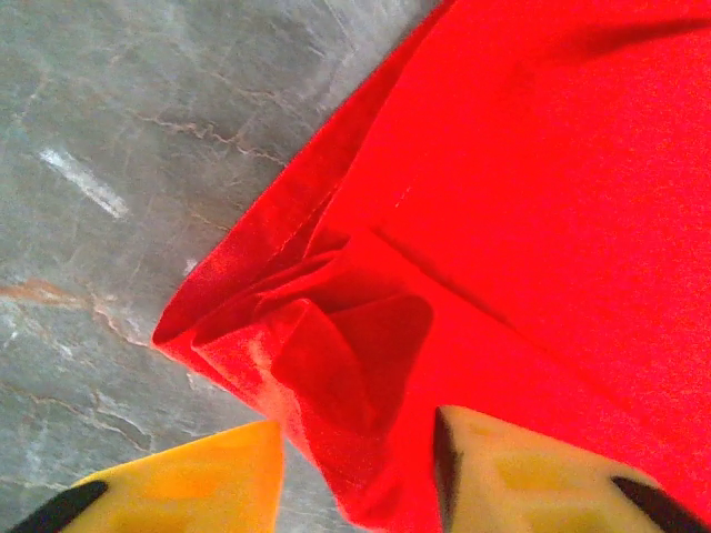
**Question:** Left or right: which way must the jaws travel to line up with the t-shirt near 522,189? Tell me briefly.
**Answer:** In this image, the t-shirt near 522,189 sits on the gripper's right.

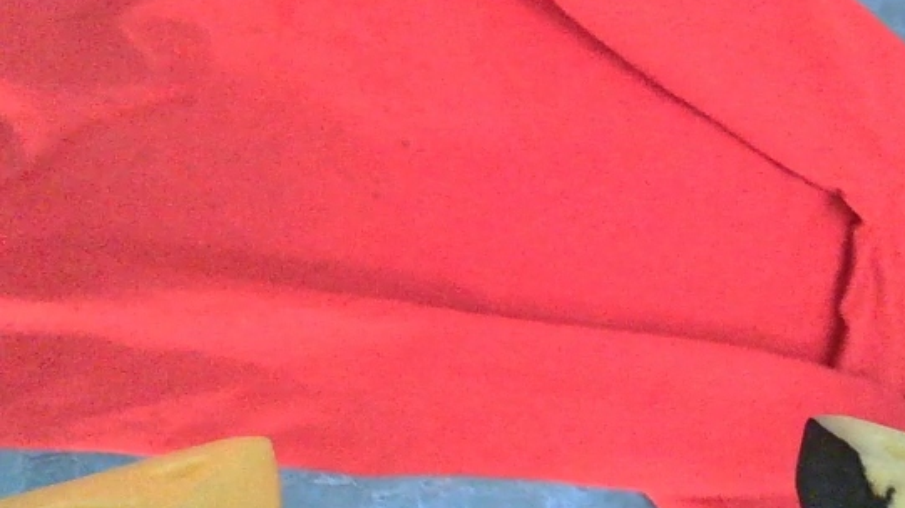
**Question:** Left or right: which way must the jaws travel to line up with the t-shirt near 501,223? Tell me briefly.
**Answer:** In this image, the t-shirt near 501,223 sits on the gripper's left.

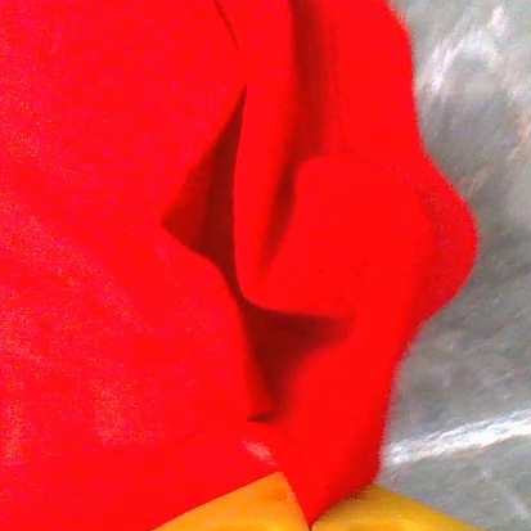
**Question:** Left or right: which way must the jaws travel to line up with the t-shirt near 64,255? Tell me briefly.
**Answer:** In this image, the t-shirt near 64,255 sits on the gripper's left.

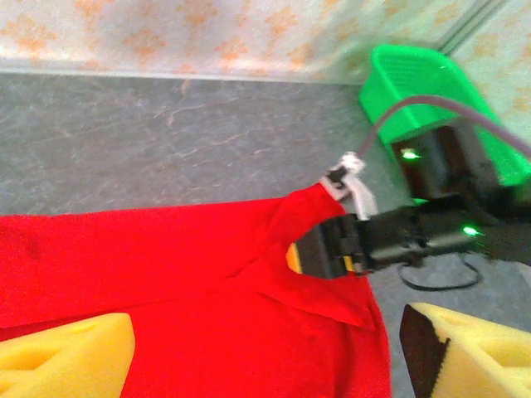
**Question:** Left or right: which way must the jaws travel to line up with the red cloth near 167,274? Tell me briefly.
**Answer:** In this image, the red cloth near 167,274 sits on the gripper's left.

